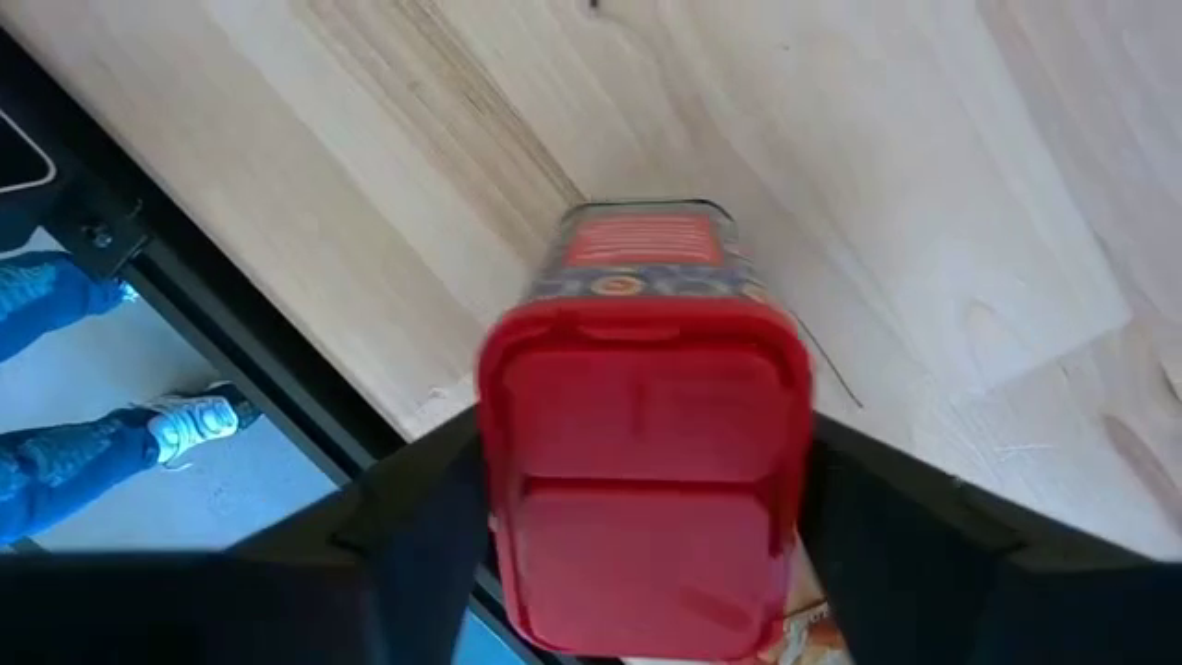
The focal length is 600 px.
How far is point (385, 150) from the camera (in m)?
0.16
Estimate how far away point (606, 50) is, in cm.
14.1
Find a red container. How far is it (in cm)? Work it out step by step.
Position in the image: (647, 412)
Edge pixels: (482, 430), (809, 430)
Span in pixels = 809 - 482 = 327 px
Actual span ≈ 4.6 cm
Depth = focal length · actual span / span in pixels = 600 · 4.6 / 327 = 8.4 cm
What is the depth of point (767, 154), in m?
0.14
